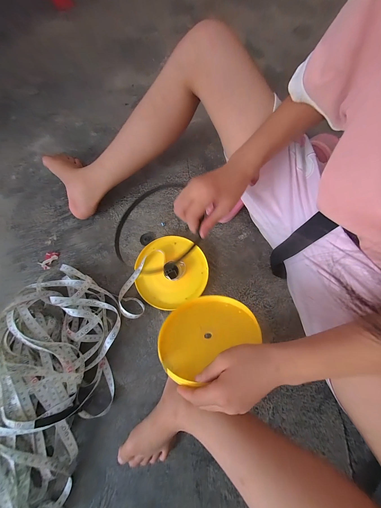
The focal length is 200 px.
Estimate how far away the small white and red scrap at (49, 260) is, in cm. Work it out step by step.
Opposite edges: (58, 252), (43, 269)
Actual size ≈ 5.0 cm
Apparent size = sqrt((58 - 43)^2 + (269 - 252)^2) = 23 px
Depth = focal length * actual size / apparent size = 200 * 5.0 / 23 = 43.5 cm
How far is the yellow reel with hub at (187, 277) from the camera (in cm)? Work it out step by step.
Opposite edges: (171, 235), (171, 311)
Actual size ≈ 15.7 cm
Apparent size = 311 - 235 = 76 px
Depth = focal length * actual size / apparent size = 200 * 15.7 / 76 = 41.3 cm
